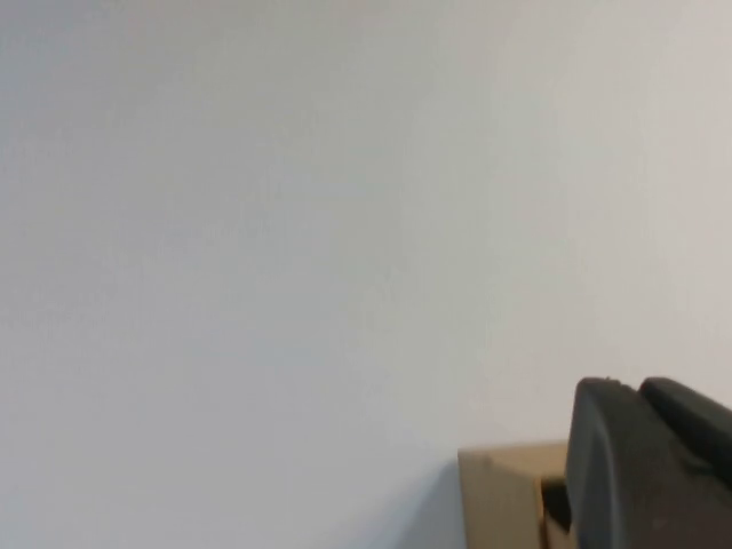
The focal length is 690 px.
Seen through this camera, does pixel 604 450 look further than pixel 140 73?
No

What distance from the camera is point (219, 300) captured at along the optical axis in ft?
1.277

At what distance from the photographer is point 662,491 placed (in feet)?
0.267

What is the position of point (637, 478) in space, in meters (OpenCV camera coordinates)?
(0.032, 0.024, 0.084)

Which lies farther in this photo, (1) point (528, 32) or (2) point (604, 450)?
(1) point (528, 32)

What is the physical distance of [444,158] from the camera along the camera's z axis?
0.421 m

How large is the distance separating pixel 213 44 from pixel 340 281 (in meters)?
0.174

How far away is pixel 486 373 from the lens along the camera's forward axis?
38.2 centimetres

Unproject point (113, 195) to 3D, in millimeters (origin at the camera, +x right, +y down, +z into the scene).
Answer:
(-147, -50, 405)

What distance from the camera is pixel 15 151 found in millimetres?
409

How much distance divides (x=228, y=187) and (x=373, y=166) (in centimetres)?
8.7

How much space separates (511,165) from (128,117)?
232 mm

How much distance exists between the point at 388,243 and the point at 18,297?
0.678 ft

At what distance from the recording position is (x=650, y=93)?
0.441 m

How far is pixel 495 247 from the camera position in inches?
15.92

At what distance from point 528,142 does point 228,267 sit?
19.6 centimetres

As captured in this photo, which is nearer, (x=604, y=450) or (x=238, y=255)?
(x=604, y=450)

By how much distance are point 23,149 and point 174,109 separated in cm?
8.9

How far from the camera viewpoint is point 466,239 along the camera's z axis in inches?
15.95

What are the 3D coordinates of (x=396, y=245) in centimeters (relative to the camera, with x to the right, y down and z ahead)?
(1.6, -2.1, 40.2)

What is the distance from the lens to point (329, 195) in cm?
41.0
